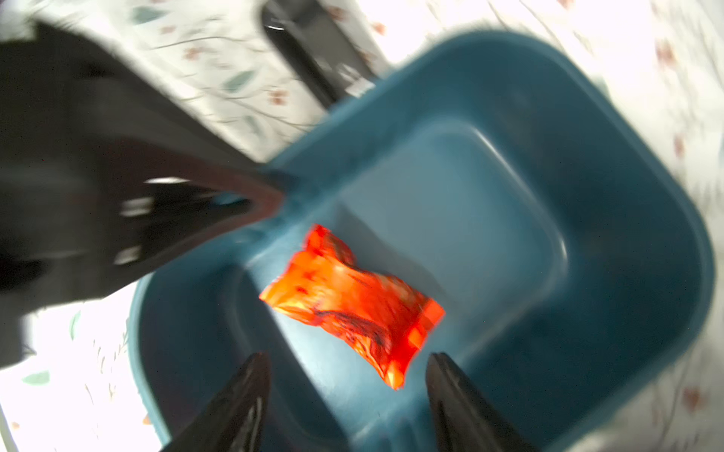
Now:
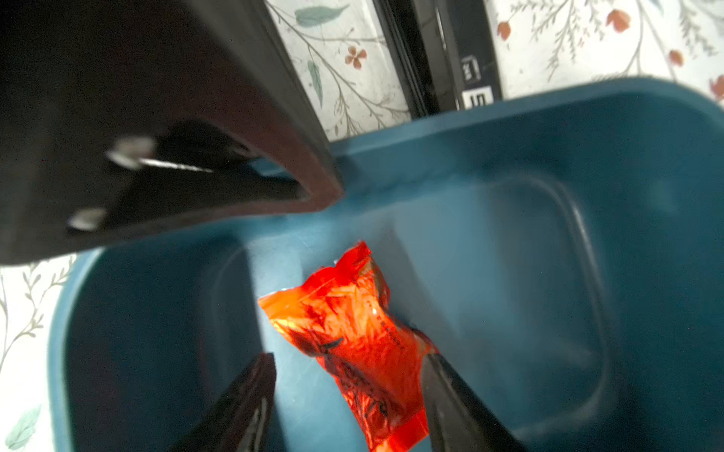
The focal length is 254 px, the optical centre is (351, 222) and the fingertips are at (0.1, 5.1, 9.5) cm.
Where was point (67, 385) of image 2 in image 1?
[149, 386]
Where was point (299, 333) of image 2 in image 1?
[295, 307]
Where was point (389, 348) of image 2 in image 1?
[360, 290]
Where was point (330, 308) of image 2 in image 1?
[310, 280]
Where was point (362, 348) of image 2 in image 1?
[343, 299]
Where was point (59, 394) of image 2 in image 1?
[146, 395]
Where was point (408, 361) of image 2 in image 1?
[377, 295]
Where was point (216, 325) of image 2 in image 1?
[243, 334]
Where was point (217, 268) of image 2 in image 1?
[230, 292]
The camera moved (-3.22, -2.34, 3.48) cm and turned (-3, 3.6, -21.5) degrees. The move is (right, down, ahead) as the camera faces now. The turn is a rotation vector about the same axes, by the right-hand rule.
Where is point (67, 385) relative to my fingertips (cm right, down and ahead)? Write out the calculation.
Same point in image 1: (149, 386)
Lens distortion: small
Without the rotation = (149, 386) rotated by (3, -3.6, 21.5) degrees = (81, 287)
Parallax in y = 287 − 385 = -98 px
Pixels from centre = 287 − 222 = 65 px
Depth = (focal length × move down − pixels from centre × move ahead) ÷ parallax = (254 × (-2.34) − 65 × 3.48) ÷ (-98) = (-594.36 − 226.2) ÷ (-98) = -820.56 ÷ (-98) = 8.4 cm
Right of the camera ≈ -9.4 cm
Down from the camera ≈ 5.1 cm
From the fingertips = (right, down, depth) − fingertips = (-9.4, 5.1, 8.4) − (0.1, 5.1, 9.5) = (-9.5, 0.0, -1.1) cm
Would closing now pinch that exact spot? no
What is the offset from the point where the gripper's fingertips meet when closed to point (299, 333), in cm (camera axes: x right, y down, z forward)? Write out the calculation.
Same point in image 1: (295, 307)
Lens distortion: small
Without the rotation = (295, 307) rotated by (3, -3.6, 21.5) degrees = (254, 265)
Parallax in y = 265 − 333 = -68 px
Pixels from centre = 265 − 222 = 43 px
Depth = (focal length × move down − pixels from centre × move ahead) ÷ parallax = (254 × (-2.34) − 43 × 3.48) ÷ (-68) = (-594.36 − 149.64) ÷ (-68) = -744 ÷ (-68) = 10.9 cm
Right of the camera ≈ -2.3 cm
Down from the camera ≈ 4.4 cm
From the fingertips = (right, down, depth) − fingertips = (-2.3, 4.4, 10.9) − (0.1, 5.1, 9.5) = (-2.4, -0.7, 1.4) cm
Would closing now pinch that exact spot? maybe
